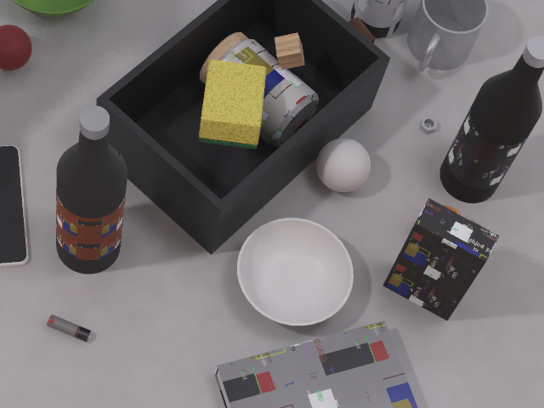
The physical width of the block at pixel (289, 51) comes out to 0.03 metres.
